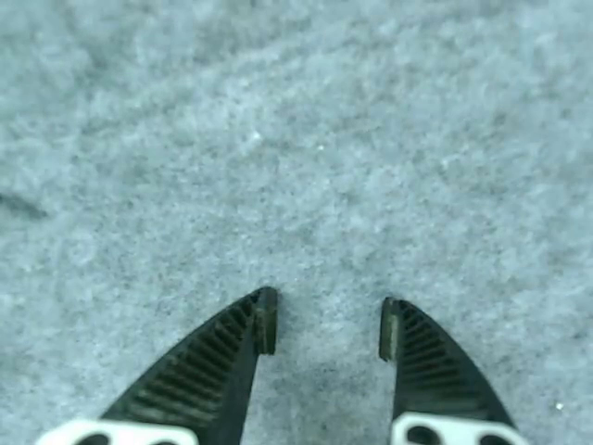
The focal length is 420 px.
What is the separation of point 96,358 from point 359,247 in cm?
8.6

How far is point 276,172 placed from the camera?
106 millimetres

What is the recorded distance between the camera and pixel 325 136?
4.06 inches

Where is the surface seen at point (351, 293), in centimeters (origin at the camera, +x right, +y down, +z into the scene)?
(1.3, 2.0, 11.8)

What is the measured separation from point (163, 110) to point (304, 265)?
54 millimetres

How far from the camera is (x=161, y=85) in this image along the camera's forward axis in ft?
0.328

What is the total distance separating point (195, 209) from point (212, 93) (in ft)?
0.099

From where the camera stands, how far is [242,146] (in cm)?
10.4

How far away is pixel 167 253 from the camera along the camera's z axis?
115mm

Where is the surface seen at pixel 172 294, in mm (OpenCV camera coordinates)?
(-38, 20, 119)

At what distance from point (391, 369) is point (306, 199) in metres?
0.059

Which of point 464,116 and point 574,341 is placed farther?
point 574,341

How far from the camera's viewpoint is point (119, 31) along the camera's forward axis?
96mm

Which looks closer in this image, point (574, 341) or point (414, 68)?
point (414, 68)

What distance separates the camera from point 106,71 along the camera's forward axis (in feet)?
0.326

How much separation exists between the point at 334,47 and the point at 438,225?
0.052 metres

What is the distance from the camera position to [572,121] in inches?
3.97

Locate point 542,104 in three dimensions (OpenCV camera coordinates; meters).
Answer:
(0.056, -0.028, 0.100)

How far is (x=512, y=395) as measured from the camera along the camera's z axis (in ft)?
0.426

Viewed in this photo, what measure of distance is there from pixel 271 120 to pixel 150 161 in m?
0.033

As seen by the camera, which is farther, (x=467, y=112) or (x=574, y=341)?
(x=574, y=341)
